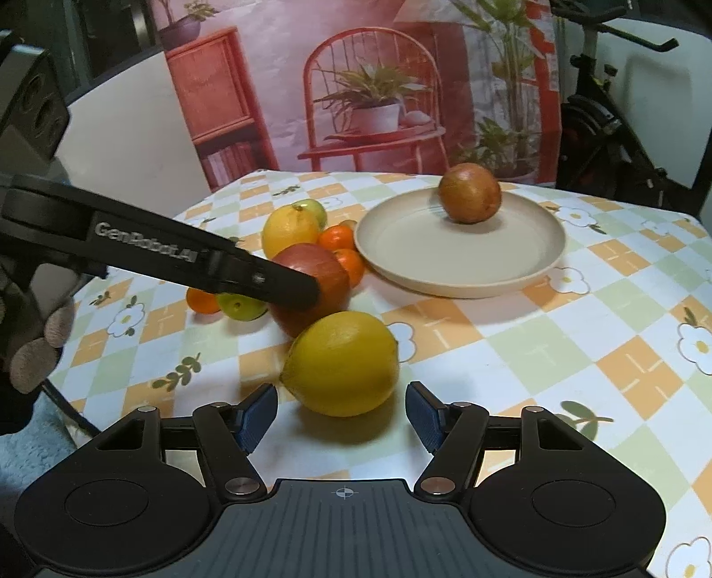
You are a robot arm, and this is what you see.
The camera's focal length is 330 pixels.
### Check whether pixel (218,449) lies at a greater depth than pixel (313,312). Format: JSON
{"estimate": false}

### Please identify which of pixel (361,57) and pixel (509,499) is nearest the camera. Format: JSON
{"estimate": "pixel (509,499)"}

### distance from pixel (361,57) to pixel (218,449) (cm)? Format: JSON
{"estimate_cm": 103.0}

### between pixel (560,277) and pixel (374,395) which is further from camera
Format: JSON
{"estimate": "pixel (560,277)"}

